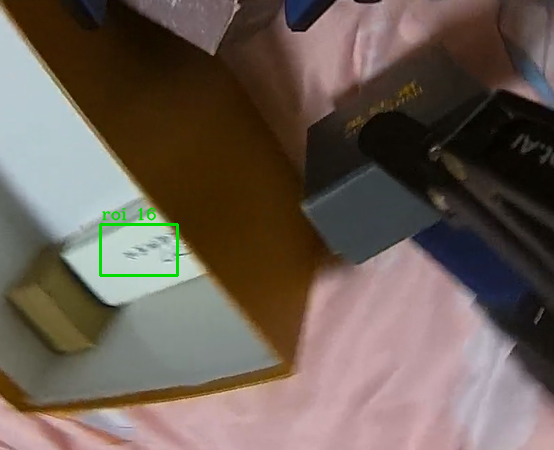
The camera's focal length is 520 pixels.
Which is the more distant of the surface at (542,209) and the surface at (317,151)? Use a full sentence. Of the pair the surface at (542,209) and the surface at (317,151), the one farther out is the surface at (317,151).
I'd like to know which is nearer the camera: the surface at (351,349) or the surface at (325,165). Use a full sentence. Of the surface at (351,349) and the surface at (325,165), the shallower in depth is the surface at (325,165).
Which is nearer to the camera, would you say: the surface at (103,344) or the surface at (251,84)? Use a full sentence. When the surface at (103,344) and the surface at (251,84) are compared by distance to the camera, the closer is the surface at (251,84).
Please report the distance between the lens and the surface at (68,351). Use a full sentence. The depth of the surface at (68,351) is 13.9 inches.
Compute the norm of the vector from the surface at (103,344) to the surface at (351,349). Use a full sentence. Measured in 3D, the distance from the surface at (103,344) to the surface at (351,349) is 6.7 inches.
